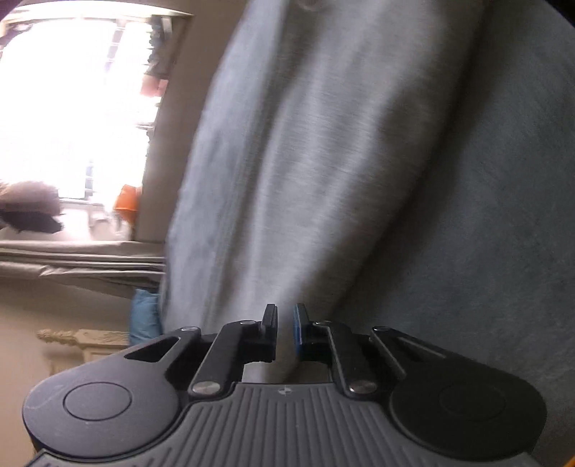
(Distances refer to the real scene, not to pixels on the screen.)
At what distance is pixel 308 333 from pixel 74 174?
2.459 metres

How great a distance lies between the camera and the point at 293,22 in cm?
18.6

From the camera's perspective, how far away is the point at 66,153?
4.982ft

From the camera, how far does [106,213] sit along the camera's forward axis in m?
1.835

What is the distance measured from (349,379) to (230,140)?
1.158ft

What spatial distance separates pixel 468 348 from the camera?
83 mm

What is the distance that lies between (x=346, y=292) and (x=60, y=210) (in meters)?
2.189

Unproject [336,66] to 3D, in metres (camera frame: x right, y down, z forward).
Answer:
(0.036, -0.129, 0.157)

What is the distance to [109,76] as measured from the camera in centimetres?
128.3

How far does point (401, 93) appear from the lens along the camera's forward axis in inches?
4.21

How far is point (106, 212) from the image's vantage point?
6.073 ft

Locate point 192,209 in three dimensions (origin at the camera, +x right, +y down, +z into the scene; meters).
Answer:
(-0.195, -0.081, 0.528)

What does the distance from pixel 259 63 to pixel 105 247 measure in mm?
1601

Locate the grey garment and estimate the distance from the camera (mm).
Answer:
(306,143), 183 mm

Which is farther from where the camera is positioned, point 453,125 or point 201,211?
point 201,211

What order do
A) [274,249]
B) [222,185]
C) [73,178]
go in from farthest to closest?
1. [73,178]
2. [222,185]
3. [274,249]

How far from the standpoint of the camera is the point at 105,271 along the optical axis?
1.335 metres

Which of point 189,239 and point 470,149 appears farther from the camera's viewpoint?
point 189,239
